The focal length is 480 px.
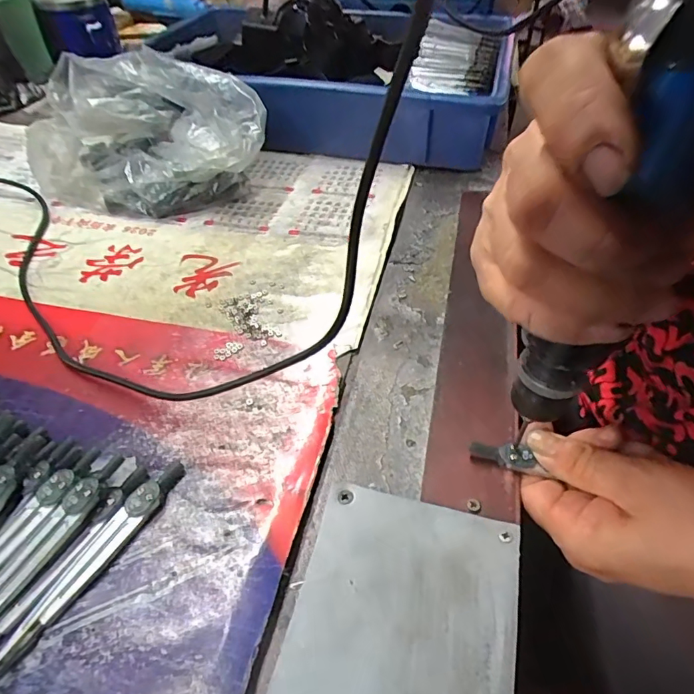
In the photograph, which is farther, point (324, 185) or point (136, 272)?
point (324, 185)

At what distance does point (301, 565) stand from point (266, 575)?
0.02m

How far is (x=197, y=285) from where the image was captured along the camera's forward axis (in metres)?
0.38

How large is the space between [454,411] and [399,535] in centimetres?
8.6

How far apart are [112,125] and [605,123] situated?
47.7 centimetres

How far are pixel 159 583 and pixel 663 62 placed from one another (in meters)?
0.27

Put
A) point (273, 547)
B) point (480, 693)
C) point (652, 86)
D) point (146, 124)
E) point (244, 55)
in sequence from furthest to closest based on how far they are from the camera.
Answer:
point (244, 55)
point (146, 124)
point (273, 547)
point (480, 693)
point (652, 86)

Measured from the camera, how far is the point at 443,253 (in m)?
0.40

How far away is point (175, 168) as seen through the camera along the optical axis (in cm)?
42.5

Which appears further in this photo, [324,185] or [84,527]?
[324,185]

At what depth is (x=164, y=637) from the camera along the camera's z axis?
0.21 m

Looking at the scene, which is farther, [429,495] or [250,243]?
[250,243]

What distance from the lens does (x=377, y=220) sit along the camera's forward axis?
427mm

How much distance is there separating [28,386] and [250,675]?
22.9 centimetres

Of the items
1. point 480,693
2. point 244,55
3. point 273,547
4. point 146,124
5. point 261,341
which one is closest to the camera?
point 480,693

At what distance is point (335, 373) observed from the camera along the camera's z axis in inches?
12.30

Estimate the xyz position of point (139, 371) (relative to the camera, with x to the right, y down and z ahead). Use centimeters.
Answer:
(-13.8, 1.7, 32.1)

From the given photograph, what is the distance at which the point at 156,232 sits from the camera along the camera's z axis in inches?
17.10

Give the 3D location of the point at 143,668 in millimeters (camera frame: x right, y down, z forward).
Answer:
(-87, 137, 206)

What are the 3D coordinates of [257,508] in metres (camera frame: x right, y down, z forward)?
(-0.047, 0.084, 0.253)

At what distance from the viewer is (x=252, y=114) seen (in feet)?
1.44

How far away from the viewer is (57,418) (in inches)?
11.73

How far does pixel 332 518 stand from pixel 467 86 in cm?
54.9
